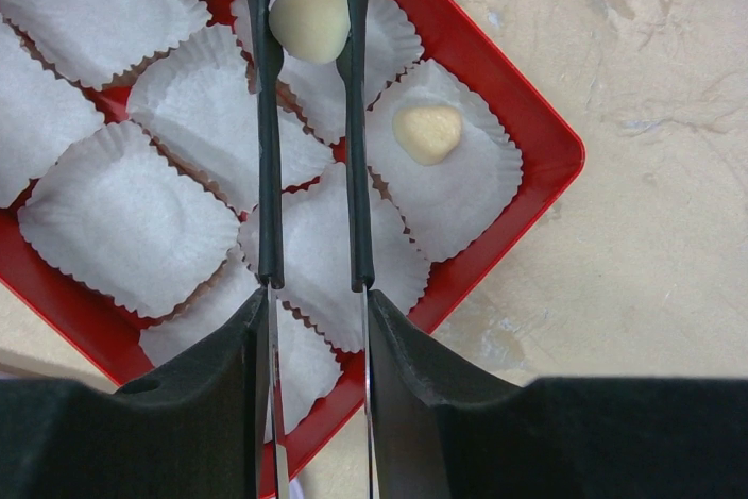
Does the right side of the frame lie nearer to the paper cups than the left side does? No
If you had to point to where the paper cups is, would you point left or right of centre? Left
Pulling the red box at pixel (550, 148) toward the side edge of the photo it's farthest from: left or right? Left
